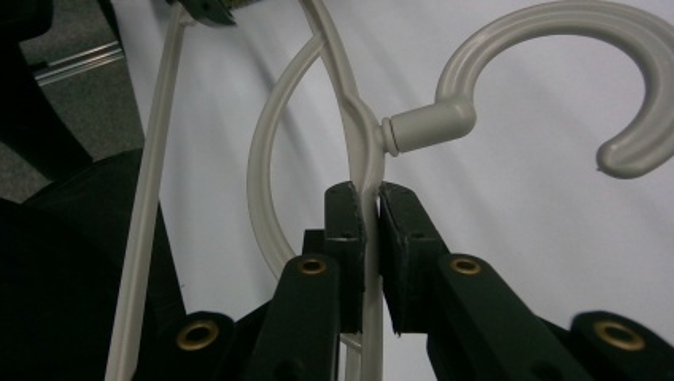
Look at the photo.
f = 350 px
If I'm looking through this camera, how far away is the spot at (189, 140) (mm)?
249 millimetres
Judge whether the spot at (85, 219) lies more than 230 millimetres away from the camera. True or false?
True
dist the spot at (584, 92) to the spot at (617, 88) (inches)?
1.0 inches
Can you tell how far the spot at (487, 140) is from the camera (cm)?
23.8 centimetres
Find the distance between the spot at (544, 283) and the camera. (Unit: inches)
7.8 inches
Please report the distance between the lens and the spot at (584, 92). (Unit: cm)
25.1 centimetres
